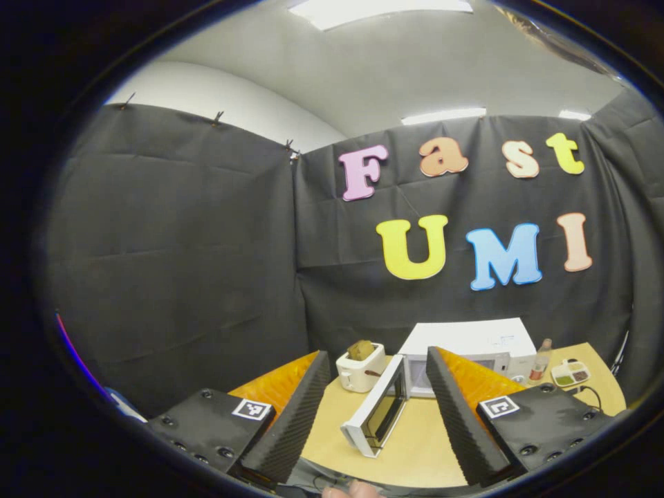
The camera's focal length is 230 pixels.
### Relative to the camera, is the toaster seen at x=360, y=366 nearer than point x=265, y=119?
yes

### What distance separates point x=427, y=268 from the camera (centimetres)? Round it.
Maybe 100 centimetres.

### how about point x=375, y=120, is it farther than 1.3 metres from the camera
yes

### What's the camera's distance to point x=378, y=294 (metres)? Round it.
Looks like 1.10 metres.

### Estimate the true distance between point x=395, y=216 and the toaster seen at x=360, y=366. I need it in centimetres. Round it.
I'd say 83 centimetres.

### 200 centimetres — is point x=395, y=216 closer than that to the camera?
yes

